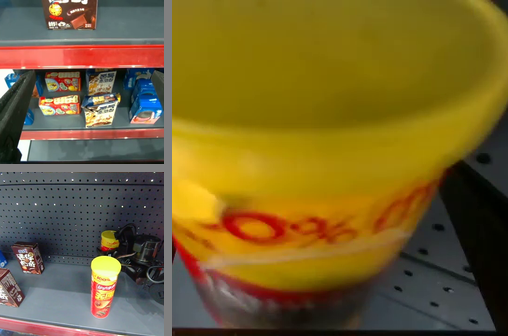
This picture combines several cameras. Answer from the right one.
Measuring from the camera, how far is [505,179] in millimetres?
132

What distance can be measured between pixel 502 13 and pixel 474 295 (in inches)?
6.23

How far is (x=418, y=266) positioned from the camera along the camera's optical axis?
193mm

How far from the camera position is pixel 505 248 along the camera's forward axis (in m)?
0.086

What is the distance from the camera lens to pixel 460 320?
8.52 inches

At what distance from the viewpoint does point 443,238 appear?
0.169 m

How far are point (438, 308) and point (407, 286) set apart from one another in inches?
1.08

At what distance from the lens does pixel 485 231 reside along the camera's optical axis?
0.094 m

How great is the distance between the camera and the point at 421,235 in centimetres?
17.3

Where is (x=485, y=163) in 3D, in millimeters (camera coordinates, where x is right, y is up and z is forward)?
(57, 2, 131)

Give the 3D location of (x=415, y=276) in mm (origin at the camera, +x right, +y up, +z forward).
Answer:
(47, -69, 201)

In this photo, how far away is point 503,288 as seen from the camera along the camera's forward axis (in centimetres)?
8.7

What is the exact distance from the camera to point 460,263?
0.584 ft

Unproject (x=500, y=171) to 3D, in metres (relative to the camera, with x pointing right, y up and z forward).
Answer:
(0.062, -0.001, 0.131)
